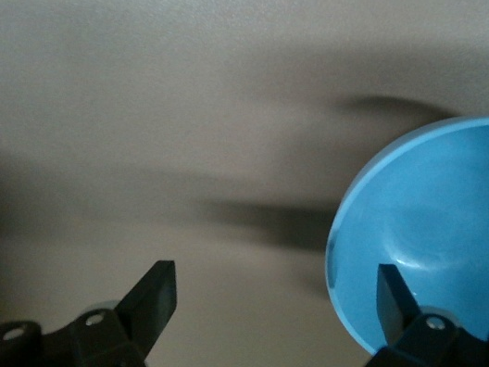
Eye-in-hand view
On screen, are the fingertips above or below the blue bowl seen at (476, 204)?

below

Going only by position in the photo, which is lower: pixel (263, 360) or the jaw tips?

pixel (263, 360)

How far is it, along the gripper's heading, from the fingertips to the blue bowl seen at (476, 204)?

1.3 inches

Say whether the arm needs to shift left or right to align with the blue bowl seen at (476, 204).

right

